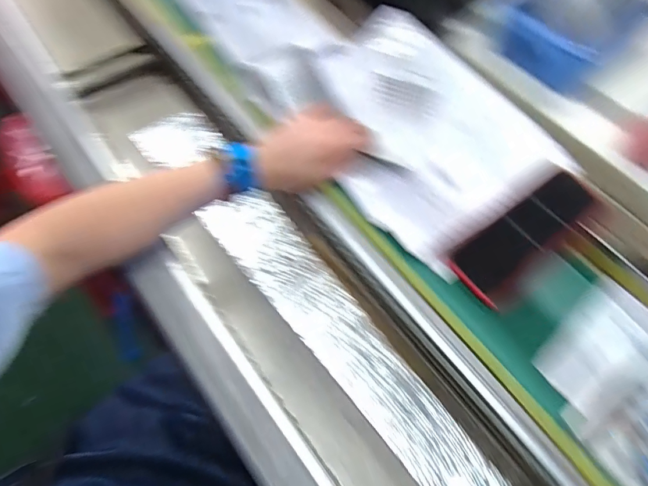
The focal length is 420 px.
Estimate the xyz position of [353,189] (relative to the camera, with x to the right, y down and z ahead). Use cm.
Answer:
(3.1, -5.8, 44.6)

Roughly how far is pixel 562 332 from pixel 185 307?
0.356m

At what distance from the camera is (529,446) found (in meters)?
0.361

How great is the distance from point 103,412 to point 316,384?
0.807 ft

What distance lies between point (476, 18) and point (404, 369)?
1.510 ft

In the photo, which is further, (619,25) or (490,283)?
(619,25)

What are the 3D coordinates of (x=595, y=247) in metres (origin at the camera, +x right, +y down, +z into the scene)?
(0.278, 0.004, 0.426)

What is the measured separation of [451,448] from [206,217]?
0.405 metres

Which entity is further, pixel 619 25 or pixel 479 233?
pixel 619 25

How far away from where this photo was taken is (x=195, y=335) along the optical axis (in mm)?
380

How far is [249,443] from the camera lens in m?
0.347

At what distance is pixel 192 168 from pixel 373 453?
34.9cm

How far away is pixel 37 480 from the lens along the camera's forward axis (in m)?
0.414

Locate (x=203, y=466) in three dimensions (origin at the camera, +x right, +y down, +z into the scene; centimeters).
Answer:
(-13.4, 24.8, 46.2)

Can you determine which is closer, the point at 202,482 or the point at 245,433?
the point at 245,433

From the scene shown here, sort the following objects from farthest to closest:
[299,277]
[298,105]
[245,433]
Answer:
1. [299,277]
2. [298,105]
3. [245,433]

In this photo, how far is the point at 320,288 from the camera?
521 mm

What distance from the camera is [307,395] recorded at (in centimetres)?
47.5

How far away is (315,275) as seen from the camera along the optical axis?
0.527 m

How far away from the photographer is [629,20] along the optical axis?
499 millimetres

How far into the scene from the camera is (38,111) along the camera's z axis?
0.483m

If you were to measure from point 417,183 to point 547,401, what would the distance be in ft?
0.793

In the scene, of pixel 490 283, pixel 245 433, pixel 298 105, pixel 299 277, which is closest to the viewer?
pixel 245 433
